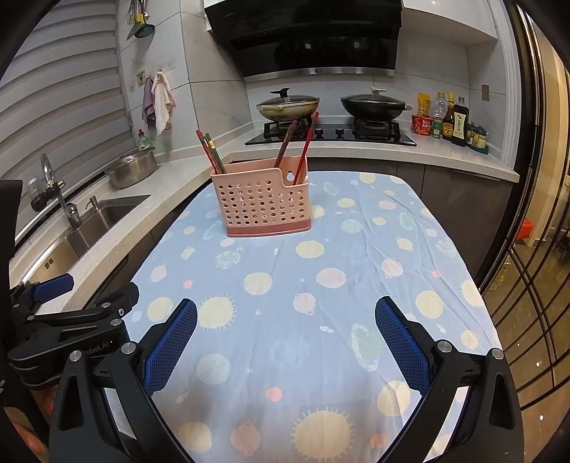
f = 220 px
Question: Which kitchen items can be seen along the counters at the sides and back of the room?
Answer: Sink, faucet, metal pot, gas stove, two lidded pans, bottles

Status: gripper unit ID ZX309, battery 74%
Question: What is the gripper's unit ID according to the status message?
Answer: ZX309

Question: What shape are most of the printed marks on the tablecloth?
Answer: Most of them are round.

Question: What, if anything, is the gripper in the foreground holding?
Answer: Nothing

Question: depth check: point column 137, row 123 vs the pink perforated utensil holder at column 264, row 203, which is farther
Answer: I'd go with point column 137, row 123.

